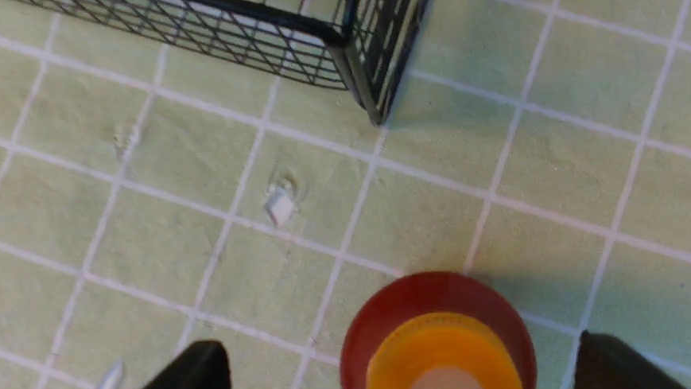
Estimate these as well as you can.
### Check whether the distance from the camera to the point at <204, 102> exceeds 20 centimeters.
yes

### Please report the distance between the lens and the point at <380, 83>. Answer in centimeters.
around 26.0 centimeters

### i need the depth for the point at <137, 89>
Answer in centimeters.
around 31.1 centimeters

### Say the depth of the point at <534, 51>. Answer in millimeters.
around 294 millimeters

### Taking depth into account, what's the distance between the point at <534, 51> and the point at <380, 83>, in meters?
around 0.076 meters

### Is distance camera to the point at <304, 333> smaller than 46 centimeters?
yes

